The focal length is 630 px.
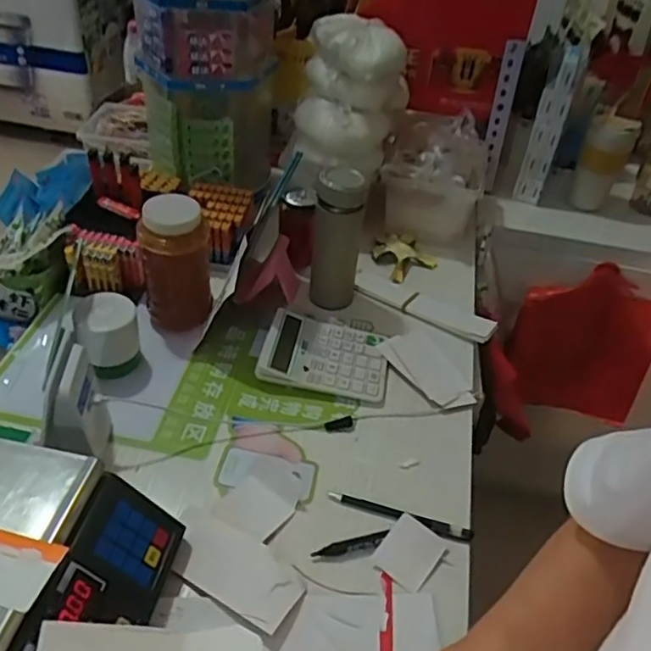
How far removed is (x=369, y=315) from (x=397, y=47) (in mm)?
365

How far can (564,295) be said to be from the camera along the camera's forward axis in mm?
1194

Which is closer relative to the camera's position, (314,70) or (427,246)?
(314,70)

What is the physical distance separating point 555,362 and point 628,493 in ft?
3.316

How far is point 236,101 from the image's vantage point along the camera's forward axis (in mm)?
951

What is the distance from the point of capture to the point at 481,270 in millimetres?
1133

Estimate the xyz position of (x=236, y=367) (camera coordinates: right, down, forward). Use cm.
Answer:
(-11.6, 5.4, 81.1)

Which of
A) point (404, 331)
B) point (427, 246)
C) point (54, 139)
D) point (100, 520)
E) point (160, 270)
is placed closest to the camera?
point (100, 520)

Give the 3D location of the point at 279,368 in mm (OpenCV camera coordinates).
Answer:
(-57, 53, 778)

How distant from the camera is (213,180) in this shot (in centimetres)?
97.5

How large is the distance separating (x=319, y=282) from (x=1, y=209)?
1.558 feet

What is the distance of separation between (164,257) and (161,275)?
3.4 centimetres

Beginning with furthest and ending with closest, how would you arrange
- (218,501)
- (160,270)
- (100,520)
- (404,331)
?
(404,331) → (160,270) → (218,501) → (100,520)

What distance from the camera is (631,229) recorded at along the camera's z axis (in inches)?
45.72

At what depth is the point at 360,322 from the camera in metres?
0.892

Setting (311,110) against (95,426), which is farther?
(311,110)

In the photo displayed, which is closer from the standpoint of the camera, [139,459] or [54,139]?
[139,459]

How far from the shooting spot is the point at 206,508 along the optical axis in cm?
66.1

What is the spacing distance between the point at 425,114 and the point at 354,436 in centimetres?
62.3

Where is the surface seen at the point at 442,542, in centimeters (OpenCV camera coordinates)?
(12.1, 22.6, 65.4)

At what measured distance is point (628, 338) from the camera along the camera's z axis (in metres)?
1.226

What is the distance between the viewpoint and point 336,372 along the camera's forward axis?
31.52 inches

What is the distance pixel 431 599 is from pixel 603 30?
133.9cm
